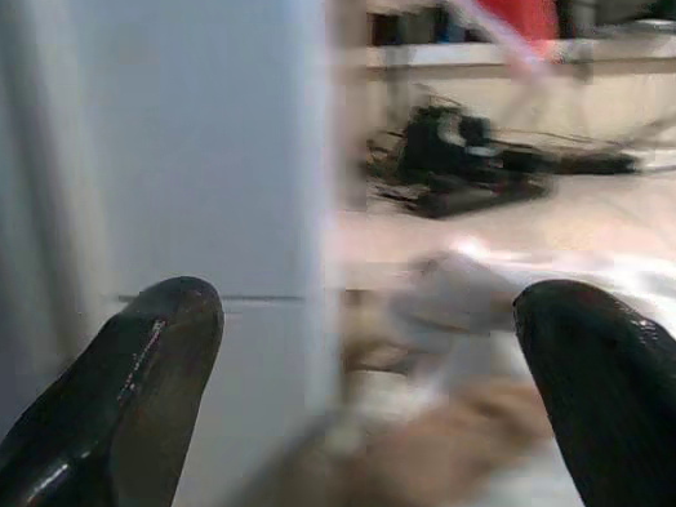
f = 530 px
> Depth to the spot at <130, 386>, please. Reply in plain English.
Seen from the camera, the spot at <130, 386> lies at a depth of 0.064 m.
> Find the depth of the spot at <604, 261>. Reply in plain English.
Relative to the camera, the spot at <604, 261> sits at a depth of 0.342 m.
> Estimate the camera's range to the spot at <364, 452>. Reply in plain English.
The spot at <364, 452> lies at roughly 0.259 m from the camera.
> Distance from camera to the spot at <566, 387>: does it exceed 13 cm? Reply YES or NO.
NO
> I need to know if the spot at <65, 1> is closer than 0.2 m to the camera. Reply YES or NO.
NO
